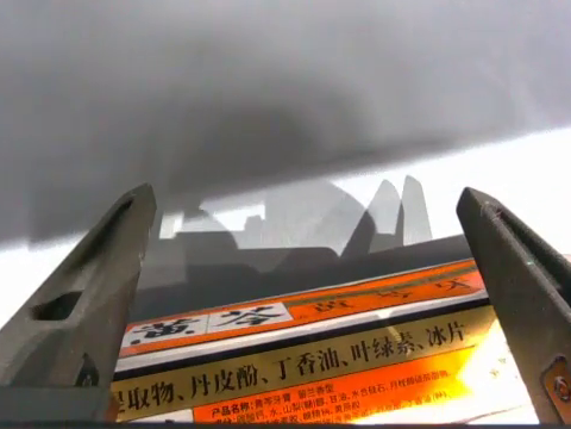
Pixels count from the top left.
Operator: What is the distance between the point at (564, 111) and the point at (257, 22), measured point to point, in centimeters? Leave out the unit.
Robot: 14.0
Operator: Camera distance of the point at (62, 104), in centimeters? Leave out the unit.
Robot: 15.2
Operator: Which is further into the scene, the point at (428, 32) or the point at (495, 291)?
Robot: point at (428, 32)
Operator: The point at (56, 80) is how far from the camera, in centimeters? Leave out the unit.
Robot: 15.4
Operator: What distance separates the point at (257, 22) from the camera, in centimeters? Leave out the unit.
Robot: 16.7
